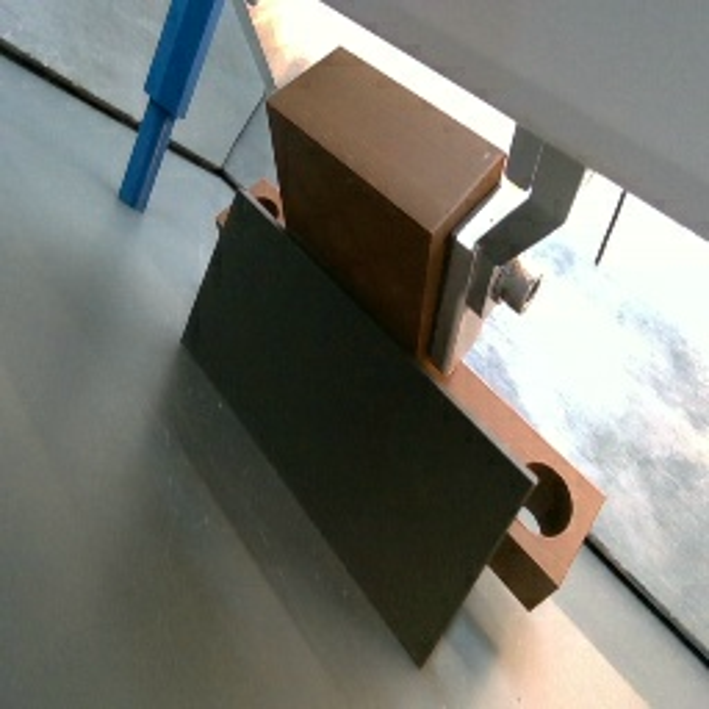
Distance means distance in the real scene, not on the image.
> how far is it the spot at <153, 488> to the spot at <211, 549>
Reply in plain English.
~1.8 cm
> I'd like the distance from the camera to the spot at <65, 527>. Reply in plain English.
About 8.4 cm from the camera.
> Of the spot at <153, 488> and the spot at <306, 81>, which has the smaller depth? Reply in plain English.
The spot at <153, 488>, by the look of it.
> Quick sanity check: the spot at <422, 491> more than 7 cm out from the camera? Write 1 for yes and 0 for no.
1
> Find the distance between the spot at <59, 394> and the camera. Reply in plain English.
Estimated at 10.8 cm.
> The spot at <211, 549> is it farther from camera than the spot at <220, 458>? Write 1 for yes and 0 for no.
0
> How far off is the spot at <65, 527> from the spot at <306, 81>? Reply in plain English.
Roughly 10.4 cm.
